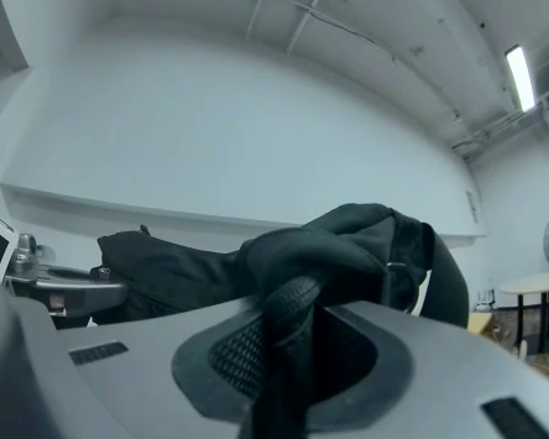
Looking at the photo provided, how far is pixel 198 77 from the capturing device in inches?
38.31

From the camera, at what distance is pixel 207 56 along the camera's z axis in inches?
40.50

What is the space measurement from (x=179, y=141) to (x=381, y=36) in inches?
80.99

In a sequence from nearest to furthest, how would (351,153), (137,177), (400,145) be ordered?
(137,177)
(351,153)
(400,145)

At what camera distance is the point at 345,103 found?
136.2cm

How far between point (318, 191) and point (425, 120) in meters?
2.239

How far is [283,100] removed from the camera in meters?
1.137

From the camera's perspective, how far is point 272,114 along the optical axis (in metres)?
1.078

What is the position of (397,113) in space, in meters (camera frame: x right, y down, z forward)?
(1.409, -1.226, 1.680)

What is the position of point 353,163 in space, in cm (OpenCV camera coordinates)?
(55.1, -39.1, 120.6)

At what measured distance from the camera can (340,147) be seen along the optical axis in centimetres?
120.3

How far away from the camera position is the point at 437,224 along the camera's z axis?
1.435 m

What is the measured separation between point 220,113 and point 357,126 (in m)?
1.083

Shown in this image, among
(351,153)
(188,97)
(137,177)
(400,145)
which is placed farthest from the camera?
(400,145)

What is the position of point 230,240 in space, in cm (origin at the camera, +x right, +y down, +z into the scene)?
(-22.4, 10.8, 95.0)

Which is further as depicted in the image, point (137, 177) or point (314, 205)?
point (314, 205)

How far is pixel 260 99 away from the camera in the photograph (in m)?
1.076

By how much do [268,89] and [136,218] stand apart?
1.128m

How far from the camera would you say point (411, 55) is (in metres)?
1.217

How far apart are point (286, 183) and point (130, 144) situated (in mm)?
833

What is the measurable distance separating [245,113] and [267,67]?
1.830 feet

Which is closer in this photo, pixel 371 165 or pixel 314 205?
pixel 314 205

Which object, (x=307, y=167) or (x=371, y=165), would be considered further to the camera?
(x=371, y=165)
